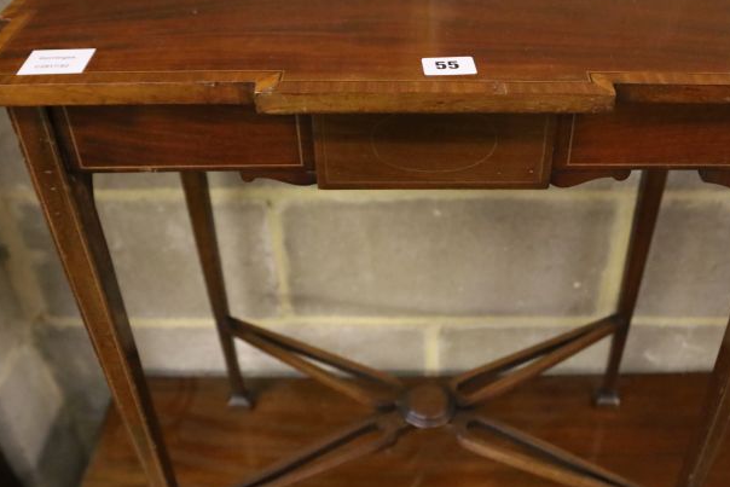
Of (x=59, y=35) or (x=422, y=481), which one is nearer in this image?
(x=59, y=35)

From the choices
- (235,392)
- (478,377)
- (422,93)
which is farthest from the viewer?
(235,392)

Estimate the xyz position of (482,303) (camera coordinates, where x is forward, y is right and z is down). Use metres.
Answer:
(1.25, 0.19, 0.10)

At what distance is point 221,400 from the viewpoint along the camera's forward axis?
4.32 ft

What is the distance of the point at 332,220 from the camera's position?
3.81 ft

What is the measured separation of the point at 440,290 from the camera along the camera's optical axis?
48.6 inches

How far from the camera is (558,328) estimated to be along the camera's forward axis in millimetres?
1267

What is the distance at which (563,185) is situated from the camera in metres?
0.65

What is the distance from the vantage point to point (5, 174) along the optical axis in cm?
115

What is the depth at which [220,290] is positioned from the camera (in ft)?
3.84

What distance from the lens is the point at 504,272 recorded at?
1.21 meters

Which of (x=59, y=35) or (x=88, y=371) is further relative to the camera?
(x=88, y=371)

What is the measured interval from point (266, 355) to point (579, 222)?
571 millimetres

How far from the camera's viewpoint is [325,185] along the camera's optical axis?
0.64 m

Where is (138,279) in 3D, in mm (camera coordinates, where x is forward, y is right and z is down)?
(1254, -352, 56)

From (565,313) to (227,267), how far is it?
0.54 metres

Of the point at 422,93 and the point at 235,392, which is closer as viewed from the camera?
the point at 422,93

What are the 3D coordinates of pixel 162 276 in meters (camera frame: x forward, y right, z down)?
(1.25, -0.31, 0.05)

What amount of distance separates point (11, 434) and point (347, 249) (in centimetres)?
61

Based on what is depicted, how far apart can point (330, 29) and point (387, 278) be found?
0.62m

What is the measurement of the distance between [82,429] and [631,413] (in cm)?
97

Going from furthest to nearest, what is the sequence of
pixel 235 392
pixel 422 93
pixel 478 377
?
pixel 235 392
pixel 478 377
pixel 422 93

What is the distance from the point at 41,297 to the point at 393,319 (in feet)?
1.83
